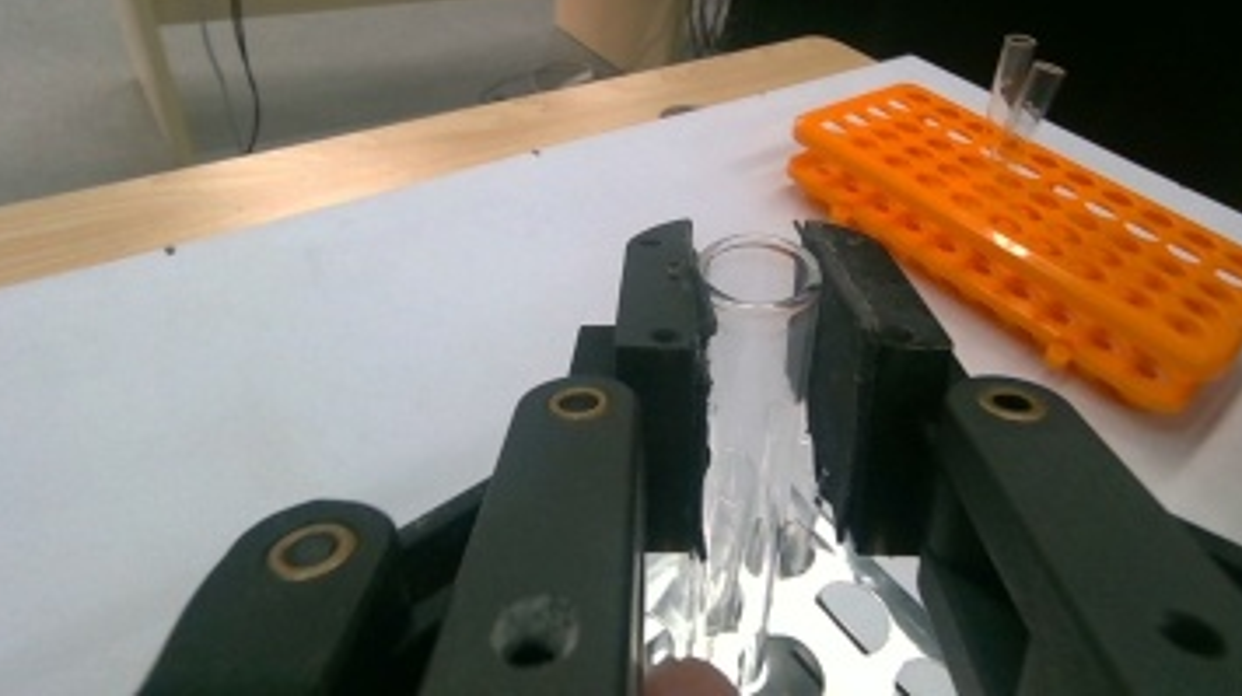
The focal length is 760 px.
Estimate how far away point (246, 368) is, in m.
0.304
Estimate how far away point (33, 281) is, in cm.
32.4
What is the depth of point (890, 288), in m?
0.090
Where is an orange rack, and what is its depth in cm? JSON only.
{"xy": [1138, 295], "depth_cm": 35.0}
